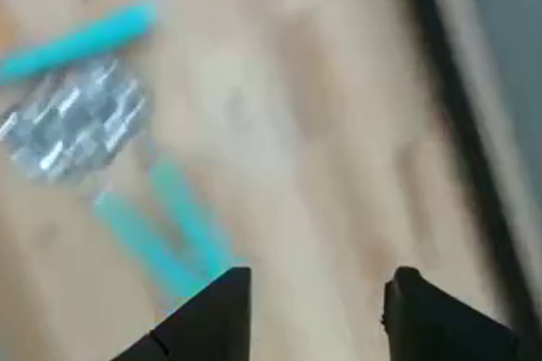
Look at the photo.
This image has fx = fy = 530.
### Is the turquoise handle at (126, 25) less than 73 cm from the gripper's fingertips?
yes

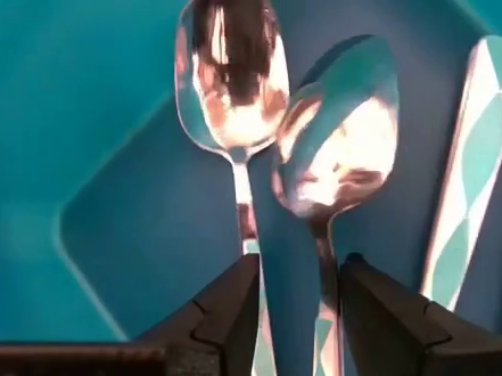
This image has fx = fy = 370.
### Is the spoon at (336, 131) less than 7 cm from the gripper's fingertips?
yes

